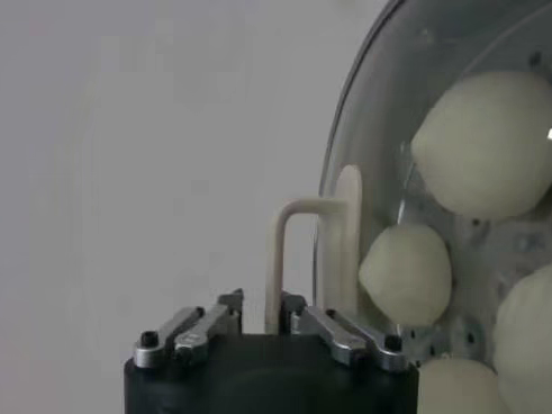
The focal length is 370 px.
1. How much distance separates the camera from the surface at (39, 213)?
Approximately 49.1 centimetres
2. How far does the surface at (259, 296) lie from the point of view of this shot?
Approximately 52.4 centimetres
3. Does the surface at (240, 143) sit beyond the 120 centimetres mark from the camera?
No
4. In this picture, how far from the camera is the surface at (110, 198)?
Approximately 50.1 centimetres
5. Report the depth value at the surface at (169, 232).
Approximately 50.7 centimetres
